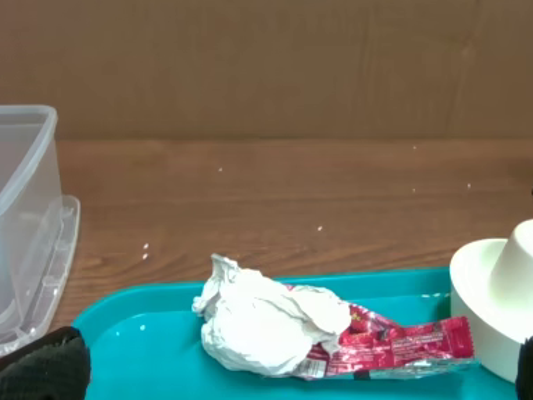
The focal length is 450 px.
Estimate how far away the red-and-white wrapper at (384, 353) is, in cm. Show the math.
Real size ≈ 3.8 cm
Edges: (384, 318), (384, 378)
Size in the image = 378 − 318 = 60 px
Distance from the camera = focal length × real size / size in the image = 450 × 3.8 / 60 = 28.5 cm
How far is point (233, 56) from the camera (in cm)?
56.0
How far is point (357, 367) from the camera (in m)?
0.27
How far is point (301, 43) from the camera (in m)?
0.56
